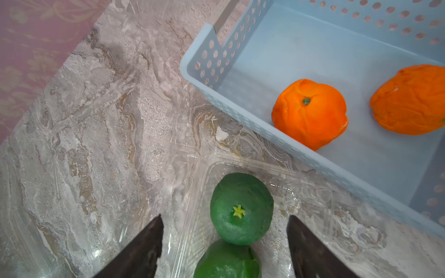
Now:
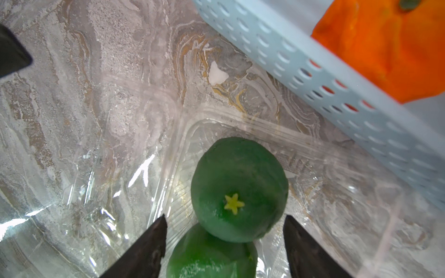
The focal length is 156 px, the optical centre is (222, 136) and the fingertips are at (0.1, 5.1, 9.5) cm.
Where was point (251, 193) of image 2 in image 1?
[249, 203]
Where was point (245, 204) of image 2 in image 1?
[246, 210]
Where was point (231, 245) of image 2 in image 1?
[240, 249]
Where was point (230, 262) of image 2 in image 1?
[240, 261]
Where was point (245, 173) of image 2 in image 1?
[244, 191]
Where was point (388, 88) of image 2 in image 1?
[308, 137]
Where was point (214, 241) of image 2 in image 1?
[227, 246]
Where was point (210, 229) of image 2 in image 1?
[225, 233]
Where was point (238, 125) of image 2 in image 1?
[237, 164]
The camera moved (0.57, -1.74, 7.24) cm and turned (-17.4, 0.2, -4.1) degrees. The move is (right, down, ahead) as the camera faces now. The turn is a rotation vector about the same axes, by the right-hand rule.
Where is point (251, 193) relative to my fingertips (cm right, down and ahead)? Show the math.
In image 1: (249, 203)
Lens distortion: small
Corrected for the turn = (249, 203) rotated by (17.4, -0.2, 4.1) degrees = (243, 154)
Disparity in y = 154 - 193 = -39 px
Pixels from centre = 154 - 136 = 18 px
Depth = (focal length · move down - pixels from centre · move ahead) / disparity = (156 · (-1.74) - 18 · 7.24) / (-39) = (-271.44 - 130.32) / (-39) = -401.76 / (-39) = 10.3 cm
Right of the camera ≈ 2.0 cm
Down from the camera ≈ 3.5 cm
Offset = (right, down, depth) - fingertips = (2.0, 3.5, 10.3) - (0.1, 5.1, 9.5) = (1.9, -1.6, 0.8) cm
Between the fingers? maybe
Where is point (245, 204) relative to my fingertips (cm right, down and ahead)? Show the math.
In image 1: (246, 210)
Lens distortion: small
Corrected for the turn = (246, 210) rotated by (17.4, -0.2, 4.1) degrees = (240, 159)
Disparity in y = 159 - 204 = -45 px
Pixels from centre = 159 - 136 = 23 px
Depth = (focal length · move down - pixels from centre · move ahead) / disparity = (156 · (-1.74) - 23 · 7.24) / (-45) = (-271.44 - 166.52) / (-45) = -437.96 / (-45) = 9.7 cm
Right of the camera ≈ 1.4 cm
Down from the camera ≈ 3.9 cm
Offset = (right, down, depth) - fingertips = (1.4, 3.9, 9.7) - (0.1, 5.1, 9.5) = (1.3, -1.2, 0.2) cm
Between the fingers? maybe
